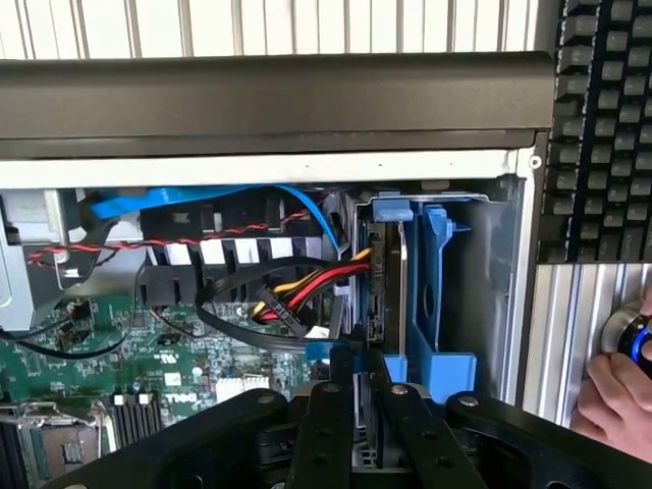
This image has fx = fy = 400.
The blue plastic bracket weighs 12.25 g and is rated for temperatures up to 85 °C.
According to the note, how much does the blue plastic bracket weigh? The blue plastic bracket weighs 12.25 g.
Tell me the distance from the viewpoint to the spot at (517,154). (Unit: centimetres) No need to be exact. About 16 centimetres
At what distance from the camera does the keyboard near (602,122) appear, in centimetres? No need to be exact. About 29 centimetres
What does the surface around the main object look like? A pale, ribbed surface
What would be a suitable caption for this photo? A black gripper reaches into an open computer case with a green circuit board and colourful cables.
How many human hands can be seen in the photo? One human hand is partly visible.
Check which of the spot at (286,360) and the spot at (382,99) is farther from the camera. The spot at (286,360)
